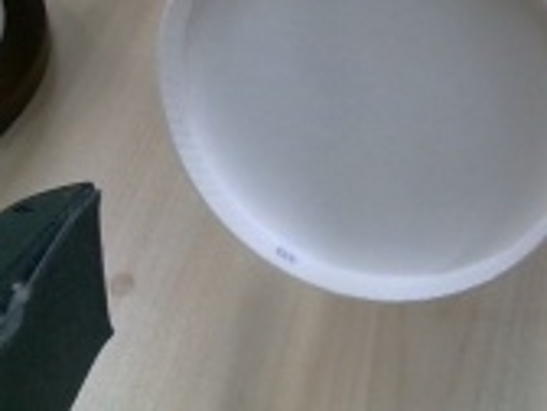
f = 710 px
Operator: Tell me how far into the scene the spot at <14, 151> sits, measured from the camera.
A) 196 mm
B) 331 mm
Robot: A
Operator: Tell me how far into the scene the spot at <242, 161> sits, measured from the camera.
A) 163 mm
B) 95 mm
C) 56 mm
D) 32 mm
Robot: B
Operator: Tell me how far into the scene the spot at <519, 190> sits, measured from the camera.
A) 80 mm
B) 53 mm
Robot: A
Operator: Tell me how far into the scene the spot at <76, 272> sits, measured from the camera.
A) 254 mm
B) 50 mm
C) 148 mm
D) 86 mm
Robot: D
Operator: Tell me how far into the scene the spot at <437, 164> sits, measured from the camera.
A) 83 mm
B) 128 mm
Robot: A
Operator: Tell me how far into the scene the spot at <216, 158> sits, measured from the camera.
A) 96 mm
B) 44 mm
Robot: A
